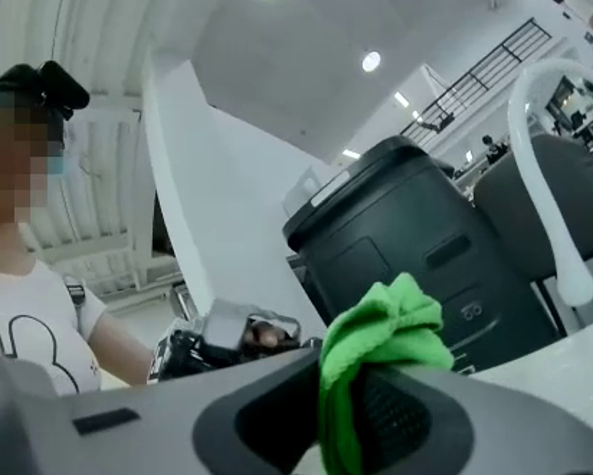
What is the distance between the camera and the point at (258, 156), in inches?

104.5 in.

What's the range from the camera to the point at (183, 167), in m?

0.649 m.

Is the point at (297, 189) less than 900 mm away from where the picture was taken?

No.

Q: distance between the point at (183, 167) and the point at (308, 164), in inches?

108.1 in.

